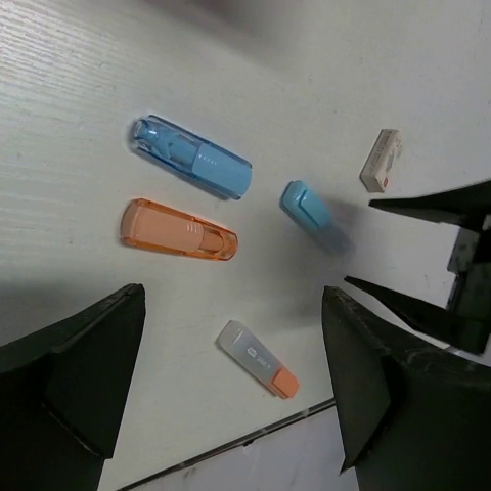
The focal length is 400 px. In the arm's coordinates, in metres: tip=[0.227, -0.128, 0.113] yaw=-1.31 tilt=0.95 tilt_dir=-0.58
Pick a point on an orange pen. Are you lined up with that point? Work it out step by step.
Orange pen: at (157, 227)
Going straight down, the gripper lands at: (101, 239)
Offset right in the image ~ 0.026 m
Offset up in the image ~ 0.003 m
Image right, in the arm's axes = (cos(yaw), sin(yaw)) = (cos(-1.31), sin(-1.31)) = (0.258, -0.966)
Image up, in the arm's axes = (-sin(yaw), cos(yaw)) = (0.966, 0.258)
Move = offset right * image right + offset up * image up = 0.026 * (0.258, -0.966) + 0.003 * (0.966, 0.258) = (0.010, -0.024) m
Goal = tip + move = (0.227, -0.128) + (0.010, -0.024) = (0.237, -0.152) m
Distance to move = sqrt(0.010**2 + (-0.024)**2) = 0.026 m
Lined up (within 0.02 m)? 0.026 >= 0.02, so no
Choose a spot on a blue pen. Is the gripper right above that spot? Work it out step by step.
Blue pen: at (203, 161)
Going straight down, the gripper lands at: (101, 239)
Offset right in the image ~ 0.059 m
Offset up in the image ~ 0.038 m
Image right, in the arm's axes = (cos(yaw), sin(yaw)) = (cos(-1.31), sin(-1.31)) = (0.258, -0.966)
Image up, in the arm's axes = (-sin(yaw), cos(yaw)) = (0.966, 0.258)
Move = offset right * image right + offset up * image up = 0.059 * (0.258, -0.966) + 0.038 * (0.966, 0.258) = (0.052, -0.047) m
Goal = tip + move = (0.227, -0.128) + (0.052, -0.047) = (0.279, -0.175) m
Distance to move = sqrt(0.052**2 + (-0.047)**2) = 0.070 m
Lined up (within 0.02 m)? 0.070 >= 0.02, so no
